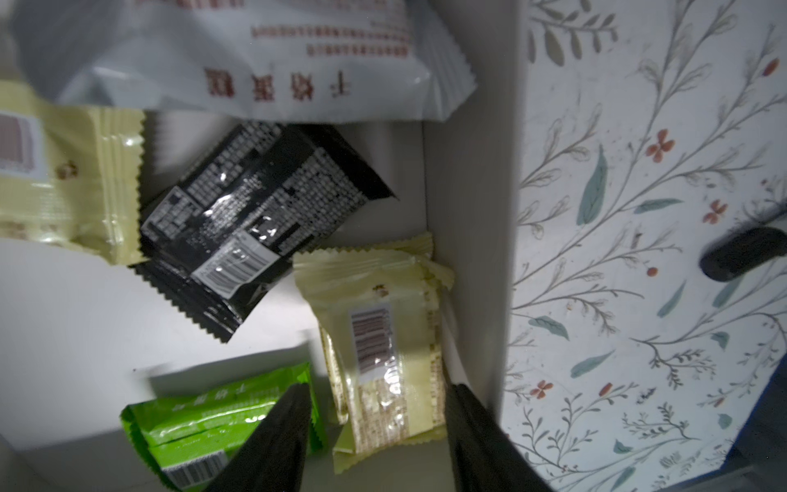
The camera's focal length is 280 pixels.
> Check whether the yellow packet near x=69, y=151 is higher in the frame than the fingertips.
Yes.
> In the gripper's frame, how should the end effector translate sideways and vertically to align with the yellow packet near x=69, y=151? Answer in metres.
In the tool frame, pointing the fingers straight at the yellow packet near x=69, y=151 calls for a shift of 0.086 metres to the left and 0.075 metres up.
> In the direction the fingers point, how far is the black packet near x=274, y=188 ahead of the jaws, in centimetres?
1.8 centimetres more.
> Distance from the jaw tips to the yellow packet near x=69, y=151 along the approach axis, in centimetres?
1.4 centimetres in the pointing direction.
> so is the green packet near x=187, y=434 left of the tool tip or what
Yes
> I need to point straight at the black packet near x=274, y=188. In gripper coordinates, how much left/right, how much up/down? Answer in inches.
The sideways and vertical offset from the gripper's axis to the black packet near x=274, y=188 is 1.3 inches to the left and 2.5 inches up.
